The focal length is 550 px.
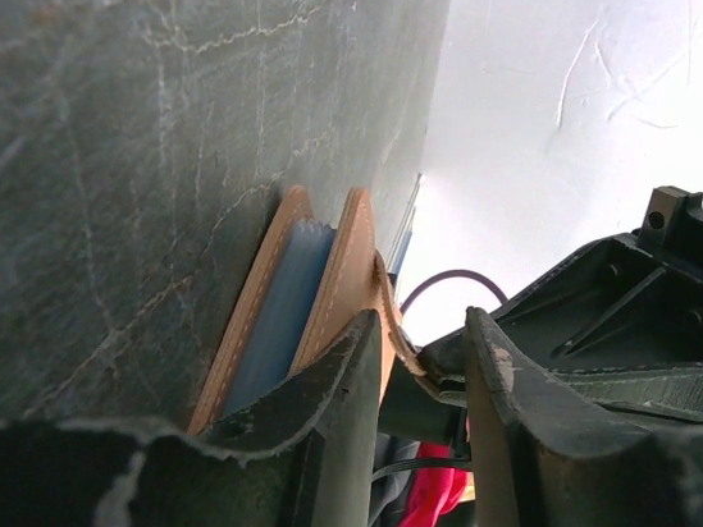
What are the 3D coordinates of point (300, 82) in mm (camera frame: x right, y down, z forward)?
(-11, -40, 124)

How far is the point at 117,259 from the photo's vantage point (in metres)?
0.071

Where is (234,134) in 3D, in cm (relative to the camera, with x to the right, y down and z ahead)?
(-1.9, -2.2, 9.6)

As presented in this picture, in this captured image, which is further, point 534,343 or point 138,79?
point 534,343

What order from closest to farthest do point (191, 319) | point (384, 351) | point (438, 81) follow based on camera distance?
point (191, 319)
point (384, 351)
point (438, 81)

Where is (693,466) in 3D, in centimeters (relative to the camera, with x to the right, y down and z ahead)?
(2.0, 1.2, 3.0)

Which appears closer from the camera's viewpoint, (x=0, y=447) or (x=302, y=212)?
(x=0, y=447)

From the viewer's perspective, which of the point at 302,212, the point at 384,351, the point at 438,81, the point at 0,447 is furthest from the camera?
the point at 438,81

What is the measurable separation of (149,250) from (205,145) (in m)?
0.019

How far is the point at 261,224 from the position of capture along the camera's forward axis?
0.398 ft

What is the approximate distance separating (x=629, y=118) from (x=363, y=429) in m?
0.551

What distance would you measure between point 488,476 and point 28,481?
0.073 metres

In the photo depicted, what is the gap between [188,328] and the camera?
0.318ft

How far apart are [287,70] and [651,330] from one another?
0.125 meters

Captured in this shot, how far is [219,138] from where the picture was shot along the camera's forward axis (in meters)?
0.091

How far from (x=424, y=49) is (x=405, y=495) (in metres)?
0.544

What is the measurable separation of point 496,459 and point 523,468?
0.022 metres

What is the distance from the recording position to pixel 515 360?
0.102m

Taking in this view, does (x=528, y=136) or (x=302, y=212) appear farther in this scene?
(x=528, y=136)

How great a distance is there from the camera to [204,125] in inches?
3.36

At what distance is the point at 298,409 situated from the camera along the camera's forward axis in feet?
0.276

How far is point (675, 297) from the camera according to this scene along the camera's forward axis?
15.8 centimetres

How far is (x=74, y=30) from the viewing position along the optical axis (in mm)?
55
